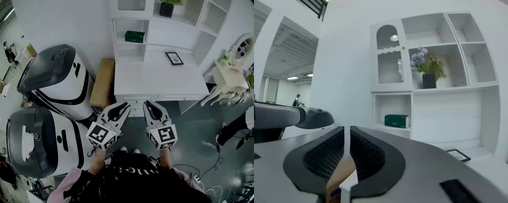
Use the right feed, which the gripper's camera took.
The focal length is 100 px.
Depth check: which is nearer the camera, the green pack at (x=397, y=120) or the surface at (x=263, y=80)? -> the green pack at (x=397, y=120)
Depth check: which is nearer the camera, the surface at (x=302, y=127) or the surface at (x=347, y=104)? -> the surface at (x=302, y=127)
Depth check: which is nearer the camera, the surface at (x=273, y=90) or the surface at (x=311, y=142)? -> the surface at (x=311, y=142)
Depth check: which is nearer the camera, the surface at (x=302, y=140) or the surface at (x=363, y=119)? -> the surface at (x=302, y=140)
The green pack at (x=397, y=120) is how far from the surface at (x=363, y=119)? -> 17.7 inches
